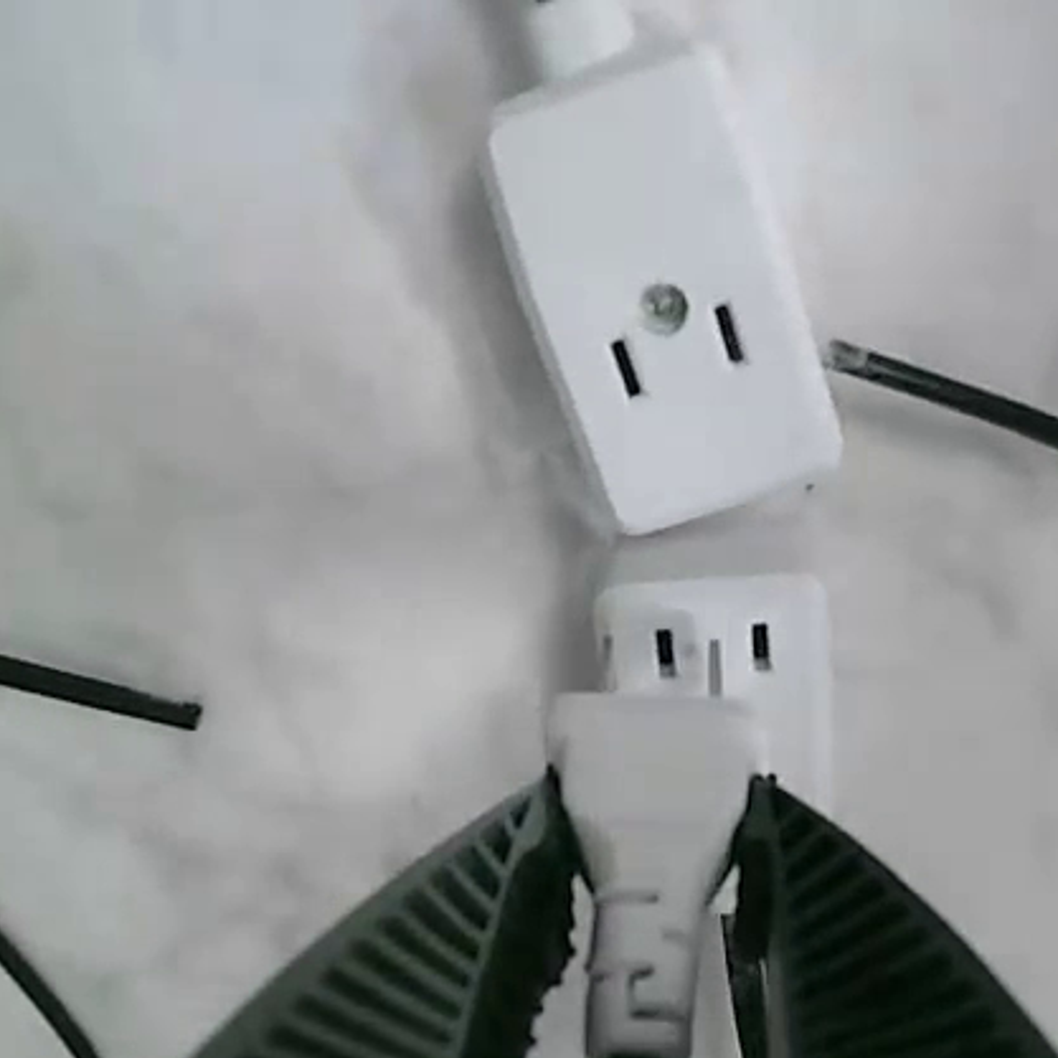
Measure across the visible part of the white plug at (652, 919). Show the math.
True size ≈ 3.7 cm
Opposite edges: (652, 696), (652, 1056)
Size in pixels = 1056 - 696 = 360 px
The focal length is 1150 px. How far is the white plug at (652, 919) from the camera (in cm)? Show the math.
Distance = focal length * true size / size in pixels = 1150 * 3.7 / 360 = 11.8 cm
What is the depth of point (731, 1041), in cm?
19.9
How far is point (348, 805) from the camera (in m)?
0.181
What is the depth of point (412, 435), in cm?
15.2
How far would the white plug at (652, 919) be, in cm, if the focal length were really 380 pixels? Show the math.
Distance = focal length * true size / size in pixels = 380 * 3.7 / 360 = 3.9 cm
